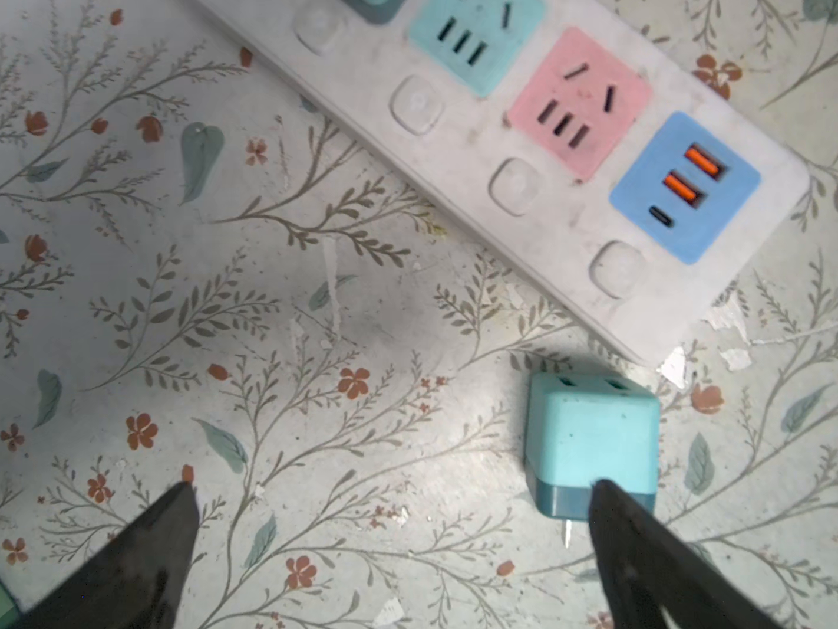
Left or right: which way does the pale blue cube socket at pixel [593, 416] travel to reach the light blue square socket block at pixel [464, 15] in this shot? Format: JSON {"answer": "left"}
Which way does the pale blue cube socket have to go in the picture to reach the light blue square socket block at pixel [464, 15]? Up or down? Format: JSON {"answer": "up"}
